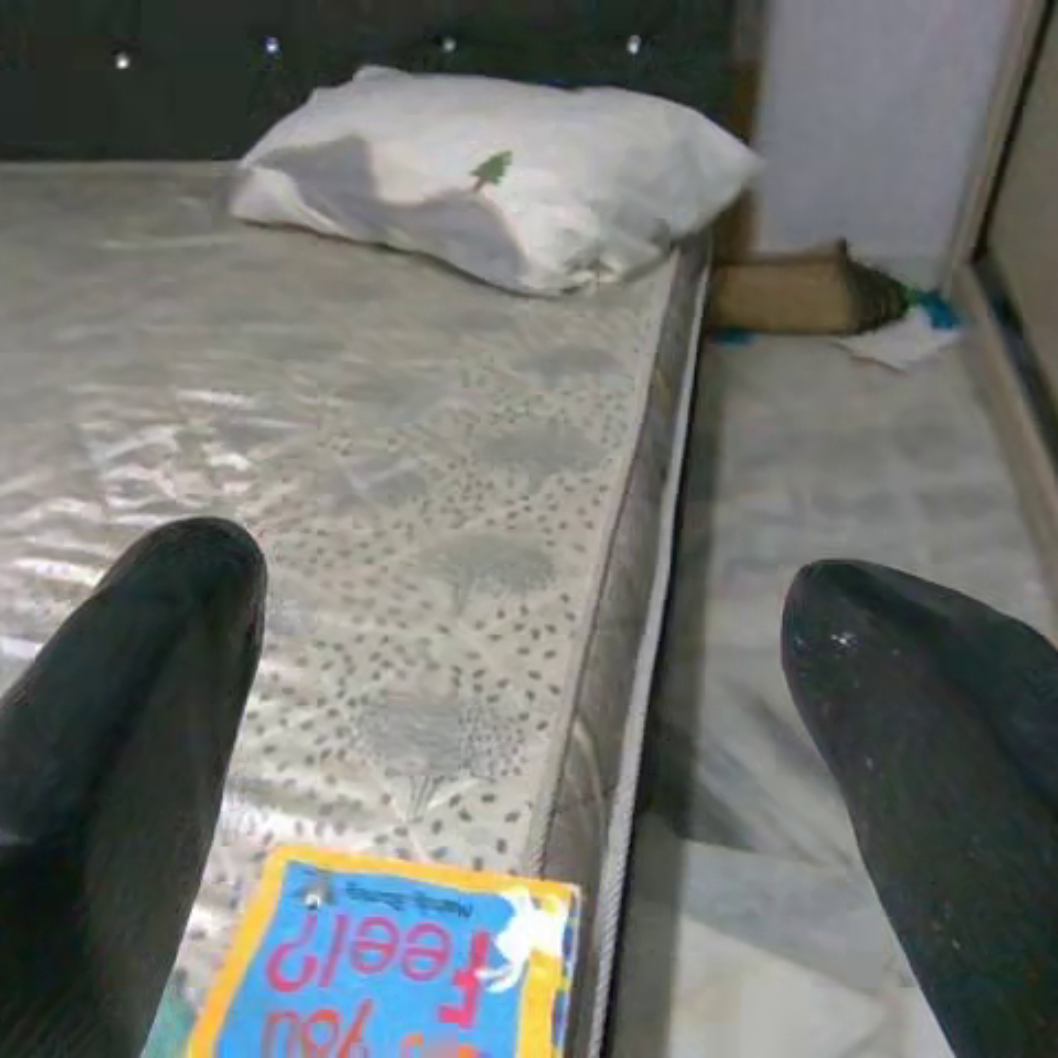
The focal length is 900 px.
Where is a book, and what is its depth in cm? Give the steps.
Position in the image: (366, 957)
Endpoints: (232, 952), (574, 952)
Size in the image = 574 - 232 = 342 px
Actual size: about 17.2 cm
Depth = focal length * actual size / size in the image = 900 * 17.2 / 342 = 45.3 cm
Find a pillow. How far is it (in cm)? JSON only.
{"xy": [538, 188], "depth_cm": 99.1}
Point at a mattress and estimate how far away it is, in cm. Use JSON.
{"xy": [29, 364], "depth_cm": 100.0}
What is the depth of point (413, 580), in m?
0.663
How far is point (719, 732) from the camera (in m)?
1.037
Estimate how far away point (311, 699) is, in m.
0.582
